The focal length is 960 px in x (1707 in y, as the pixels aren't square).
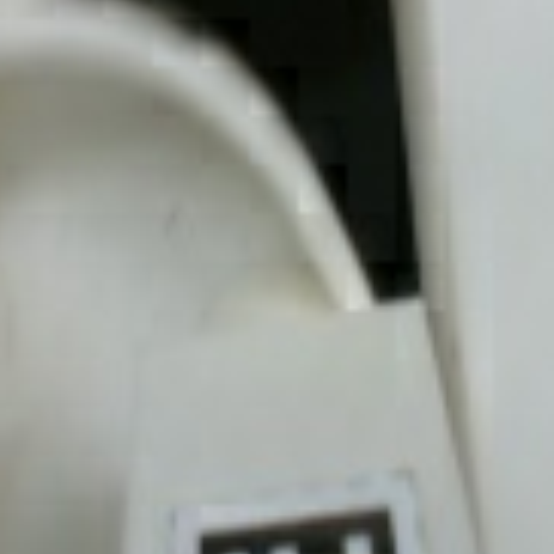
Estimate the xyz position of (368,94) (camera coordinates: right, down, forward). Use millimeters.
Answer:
(14, -16, 149)

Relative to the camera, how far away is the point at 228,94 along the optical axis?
13.4cm

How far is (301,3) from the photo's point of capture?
147 millimetres

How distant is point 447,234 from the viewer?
0.123 metres

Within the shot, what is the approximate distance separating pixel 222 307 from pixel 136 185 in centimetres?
1.7

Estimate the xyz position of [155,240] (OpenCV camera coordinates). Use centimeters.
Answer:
(-1.9, -0.3, 14.8)

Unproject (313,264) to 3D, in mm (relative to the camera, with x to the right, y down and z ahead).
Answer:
(6, -1, 145)

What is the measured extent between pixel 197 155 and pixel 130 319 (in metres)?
0.019

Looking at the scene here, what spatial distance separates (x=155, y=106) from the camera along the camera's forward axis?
0.140m

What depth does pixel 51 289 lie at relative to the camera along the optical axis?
5.84 inches

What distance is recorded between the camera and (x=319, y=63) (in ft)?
0.487

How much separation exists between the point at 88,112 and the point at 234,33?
24 mm

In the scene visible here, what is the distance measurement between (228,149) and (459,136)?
3.7 centimetres

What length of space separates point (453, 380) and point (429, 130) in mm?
19

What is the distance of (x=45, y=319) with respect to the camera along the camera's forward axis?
0.149m

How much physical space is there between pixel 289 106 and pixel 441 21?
35 millimetres

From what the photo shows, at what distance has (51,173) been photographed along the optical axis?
0.144 m

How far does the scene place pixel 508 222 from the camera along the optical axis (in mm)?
122
